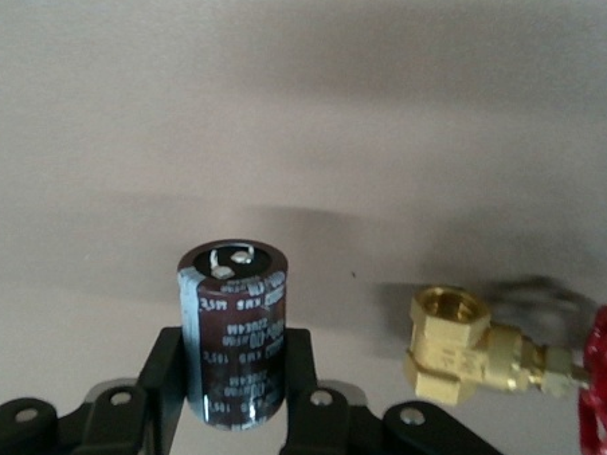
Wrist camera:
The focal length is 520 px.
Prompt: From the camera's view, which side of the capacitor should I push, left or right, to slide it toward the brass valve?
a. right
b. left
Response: b.

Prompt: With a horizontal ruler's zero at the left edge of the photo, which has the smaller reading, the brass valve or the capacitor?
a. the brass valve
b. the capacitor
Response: b.

